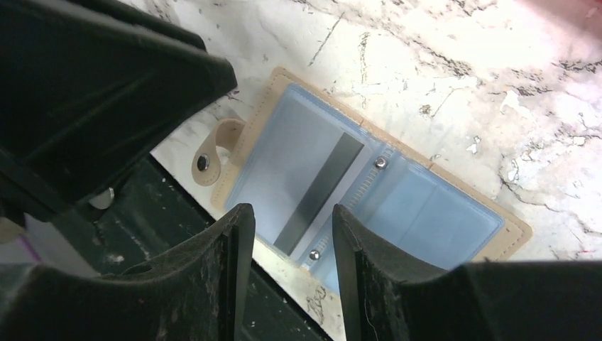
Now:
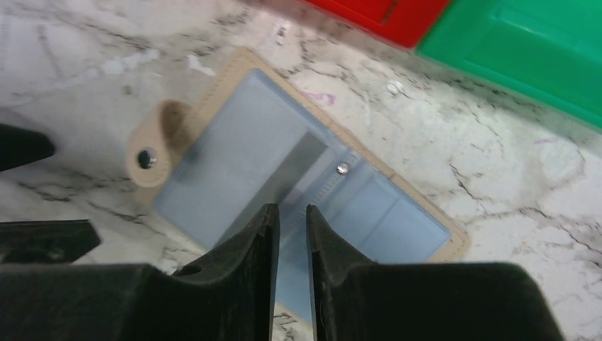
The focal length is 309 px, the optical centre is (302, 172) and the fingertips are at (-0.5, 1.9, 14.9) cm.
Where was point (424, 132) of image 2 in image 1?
out of view
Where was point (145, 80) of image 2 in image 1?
[449, 105]
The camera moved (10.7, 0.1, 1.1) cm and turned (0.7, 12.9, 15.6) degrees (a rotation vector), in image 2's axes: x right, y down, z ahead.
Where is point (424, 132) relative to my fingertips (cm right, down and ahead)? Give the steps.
Match in image 1: out of view, so can't triangulate
Estimated depth: about 15.8 cm
Right of the camera = (x - centre x) * depth / focal length = (424 - 302) * 15.8 / 309 = 6.2 cm
Down from the camera = (y - centre y) * depth / focal length = (132 - 172) * 15.8 / 309 = -2.0 cm
From the fingertips = (right, down, depth) - fingertips = (6.2, -2.0, 15.8) - (-0.5, 1.9, 14.9) = (6.7, -3.9, 0.9) cm
Between the fingers? no
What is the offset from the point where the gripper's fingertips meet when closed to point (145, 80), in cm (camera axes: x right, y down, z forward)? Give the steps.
Match in image 1: (449, 105)
Lens distortion: small
Corrected for the turn = (449, 105) rotated by (-0.7, -12.9, -15.6) degrees = (351, 88)
Shift in x = 351 - 145 = 206 px
Pixels from centre = 351 - 302 = 49 px
Depth = (focal length * move right - pixels from centre * move ahead) / shift = (309 * 10.7 - 49 * 1.1) / 206 = (3306.3 - 53.9) / 206 = 3252.4 / 206 = 15.8 cm
Right of the camera = (x - centre x) * depth / focal length = (145 - 302) * 15.8 / 309 = -8.0 cm
Down from the camera = (y - centre y) * depth / focal length = (80 - 172) * 15.8 / 309 = -4.7 cm
From the fingertips = (right, down, depth) - fingertips = (-8.0, -4.7, 15.8) - (-0.5, 1.9, 14.9) = (-7.5, -6.6, 0.9) cm
Between the fingers? no
